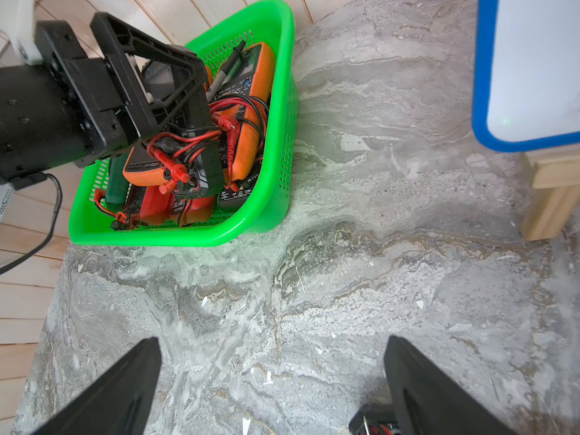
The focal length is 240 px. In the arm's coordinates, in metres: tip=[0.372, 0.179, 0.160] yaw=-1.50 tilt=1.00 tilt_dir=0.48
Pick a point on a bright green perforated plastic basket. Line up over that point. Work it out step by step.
Bright green perforated plastic basket: at (263, 22)
Spot straight below the gripper: (366, 341)
Offset right in the image ≈ -0.052 m
Offset up in the image ≈ 0.317 m
Image right, in the arm's axes = (cos(yaw), sin(yaw)) = (cos(-1.50), sin(-1.50)) = (0.071, -0.997)
Image up, in the arm's axes = (-sin(yaw), cos(yaw)) = (0.997, 0.071)
Move = offset right * image right + offset up * image up = -0.052 * (0.071, -0.997) + 0.317 * (0.997, 0.071) = (0.312, 0.074) m
New position = tip + move = (0.372, 0.179) + (0.312, 0.074) = (0.684, 0.253) m
Distance to move = sqrt(0.312^2 + 0.074^2) = 0.321 m
Lined up already (within 0.02 m)? 0.321 >= 0.02, so no
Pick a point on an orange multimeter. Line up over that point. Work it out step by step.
Orange multimeter: at (248, 79)
Spot straight below the gripper: (366, 341)
Offset right in the image ≈ -0.074 m
Offset up in the image ≈ 0.251 m
Image right, in the arm's axes = (cos(yaw), sin(yaw)) = (cos(-1.50), sin(-1.50)) = (0.071, -0.997)
Image up, in the arm's axes = (-sin(yaw), cos(yaw)) = (0.997, 0.071)
Move = offset right * image right + offset up * image up = -0.074 * (0.071, -0.997) + 0.251 * (0.997, 0.071) = (0.245, 0.092) m
New position = tip + move = (0.372, 0.179) + (0.245, 0.092) = (0.617, 0.271) m
Distance to move = sqrt(0.245^2 + 0.092^2) = 0.262 m
Lined up already (within 0.02 m)? 0.262 >= 0.02, so no
